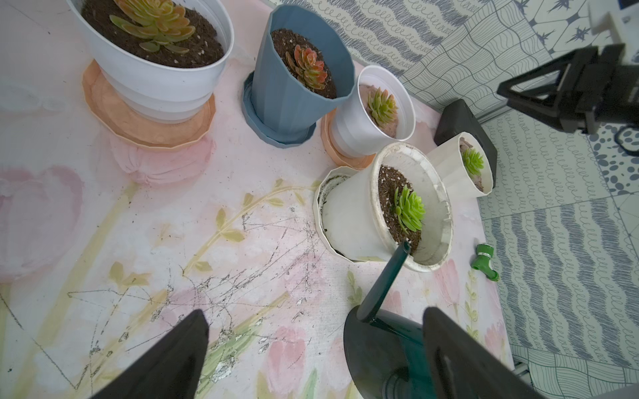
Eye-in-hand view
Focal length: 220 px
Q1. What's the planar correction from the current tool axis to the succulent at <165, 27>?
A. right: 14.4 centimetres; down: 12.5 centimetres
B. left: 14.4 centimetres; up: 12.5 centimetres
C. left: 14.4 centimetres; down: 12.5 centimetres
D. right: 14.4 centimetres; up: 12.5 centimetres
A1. B.

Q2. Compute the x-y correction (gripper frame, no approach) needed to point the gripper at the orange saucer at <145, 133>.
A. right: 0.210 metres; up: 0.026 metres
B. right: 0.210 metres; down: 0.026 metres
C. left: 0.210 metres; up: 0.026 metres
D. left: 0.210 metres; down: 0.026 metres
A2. C.

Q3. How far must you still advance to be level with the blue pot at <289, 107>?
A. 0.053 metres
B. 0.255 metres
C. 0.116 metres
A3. B.

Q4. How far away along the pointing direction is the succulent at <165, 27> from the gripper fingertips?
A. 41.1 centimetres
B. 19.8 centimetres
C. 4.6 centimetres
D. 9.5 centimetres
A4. B.

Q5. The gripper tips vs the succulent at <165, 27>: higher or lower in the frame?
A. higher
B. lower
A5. B.

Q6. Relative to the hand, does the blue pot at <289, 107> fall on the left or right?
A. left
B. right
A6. A.

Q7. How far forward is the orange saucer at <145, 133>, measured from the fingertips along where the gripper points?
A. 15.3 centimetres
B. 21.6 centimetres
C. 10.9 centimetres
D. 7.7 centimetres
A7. B.

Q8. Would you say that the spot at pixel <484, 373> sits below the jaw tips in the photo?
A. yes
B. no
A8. A.

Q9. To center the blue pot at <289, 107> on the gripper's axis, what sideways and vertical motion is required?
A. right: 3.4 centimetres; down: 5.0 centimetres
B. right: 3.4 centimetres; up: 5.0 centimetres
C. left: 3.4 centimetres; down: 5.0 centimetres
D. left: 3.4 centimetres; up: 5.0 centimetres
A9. D.

